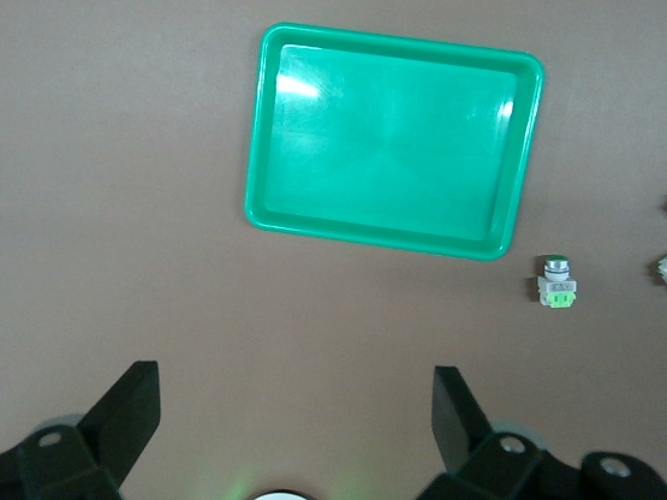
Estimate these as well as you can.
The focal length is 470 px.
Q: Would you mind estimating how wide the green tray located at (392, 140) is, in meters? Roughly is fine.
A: Maybe 0.33 m.
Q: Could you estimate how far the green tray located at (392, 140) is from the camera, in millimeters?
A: About 589 mm from the camera.
